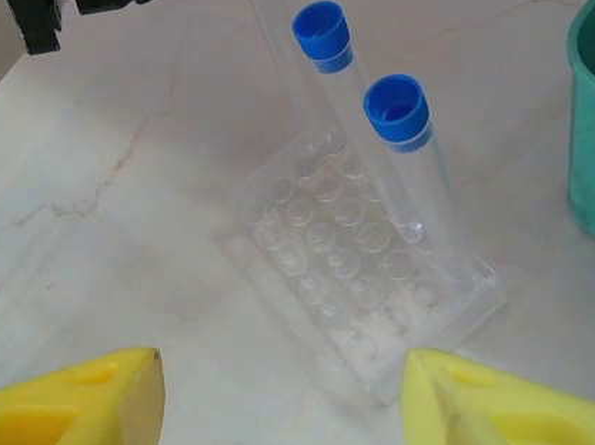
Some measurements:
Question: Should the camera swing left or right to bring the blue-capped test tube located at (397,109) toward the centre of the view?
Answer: Right.

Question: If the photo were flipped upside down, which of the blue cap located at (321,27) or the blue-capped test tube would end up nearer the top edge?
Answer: The blue-capped test tube.

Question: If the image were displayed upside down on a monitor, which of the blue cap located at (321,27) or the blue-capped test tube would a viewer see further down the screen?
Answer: The blue cap.

